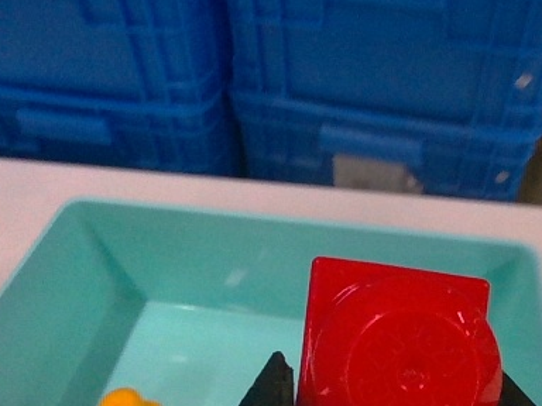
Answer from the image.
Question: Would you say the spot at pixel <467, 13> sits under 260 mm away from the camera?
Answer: No.

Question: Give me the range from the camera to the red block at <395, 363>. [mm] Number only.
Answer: 78

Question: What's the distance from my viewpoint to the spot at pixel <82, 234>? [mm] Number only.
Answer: 401

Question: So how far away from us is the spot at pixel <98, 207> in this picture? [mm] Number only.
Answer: 393

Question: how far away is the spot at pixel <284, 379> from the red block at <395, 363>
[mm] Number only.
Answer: 20

